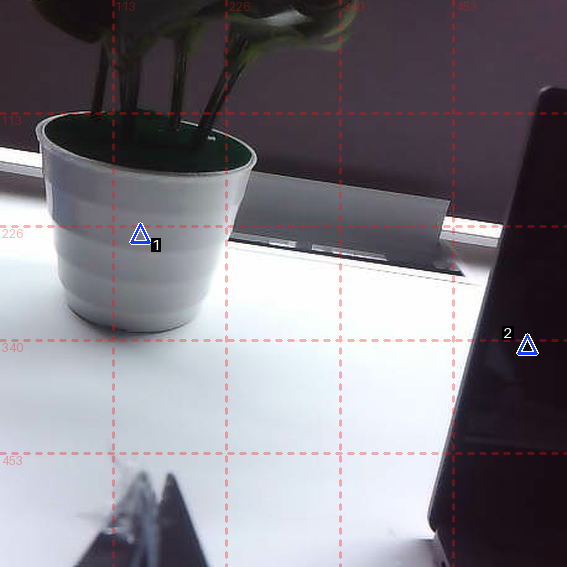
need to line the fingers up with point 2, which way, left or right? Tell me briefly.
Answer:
Right!
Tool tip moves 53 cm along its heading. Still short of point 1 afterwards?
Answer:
no
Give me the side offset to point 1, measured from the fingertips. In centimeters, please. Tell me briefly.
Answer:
3.8 cm left.
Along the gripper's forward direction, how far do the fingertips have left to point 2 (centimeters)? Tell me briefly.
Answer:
Estimated 12.8 cm.
